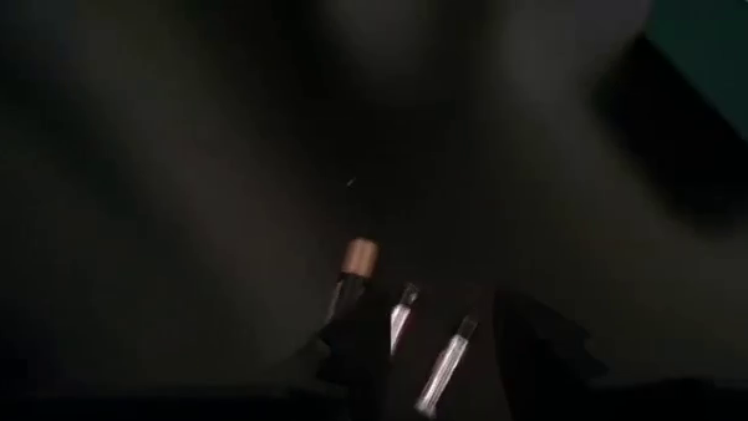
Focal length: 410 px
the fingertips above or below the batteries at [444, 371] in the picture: Above
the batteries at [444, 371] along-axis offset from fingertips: 4.3 centimetres
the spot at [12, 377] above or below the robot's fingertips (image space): Below
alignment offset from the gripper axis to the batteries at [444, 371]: Right: 0.9 centimetres / down: 6.2 centimetres
